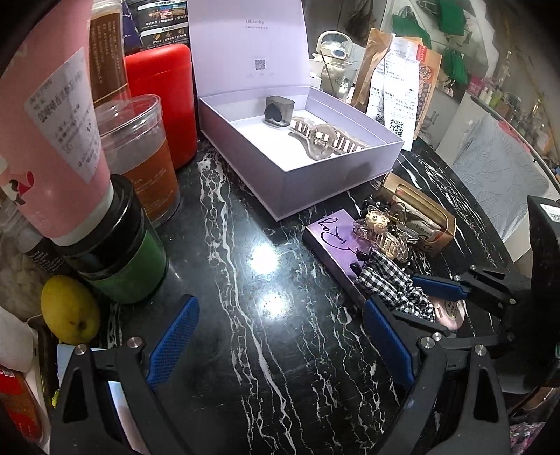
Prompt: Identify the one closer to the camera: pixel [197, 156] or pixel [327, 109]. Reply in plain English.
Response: Pixel [197, 156].

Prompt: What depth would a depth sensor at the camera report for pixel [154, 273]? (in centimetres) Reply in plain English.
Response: Maybe 14.2 centimeters.

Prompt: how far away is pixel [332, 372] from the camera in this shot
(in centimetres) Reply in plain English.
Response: Pixel [332, 372] sits about 13.3 centimeters away.

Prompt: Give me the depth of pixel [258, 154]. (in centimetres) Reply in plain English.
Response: It's about 18.3 centimeters away.

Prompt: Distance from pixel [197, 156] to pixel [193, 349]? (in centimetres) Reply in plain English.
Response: Estimated: 23.0 centimeters.

